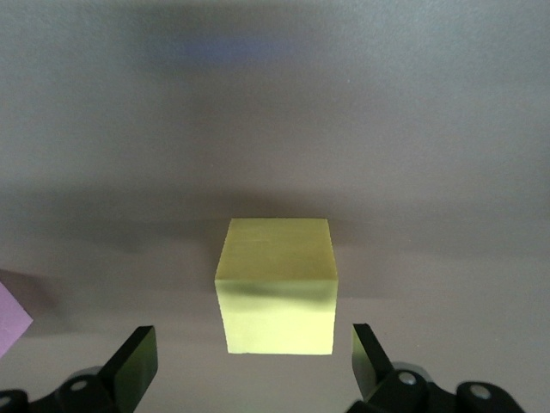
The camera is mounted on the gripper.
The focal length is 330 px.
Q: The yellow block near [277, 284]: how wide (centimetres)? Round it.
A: 6 centimetres
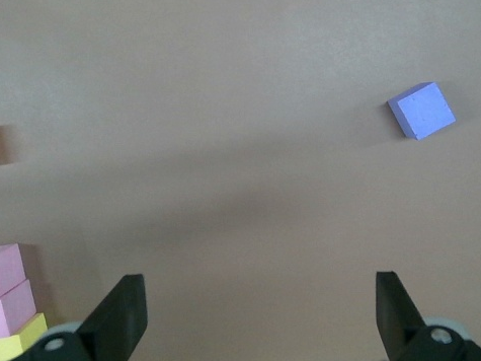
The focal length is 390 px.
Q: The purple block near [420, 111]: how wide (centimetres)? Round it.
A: 7 centimetres
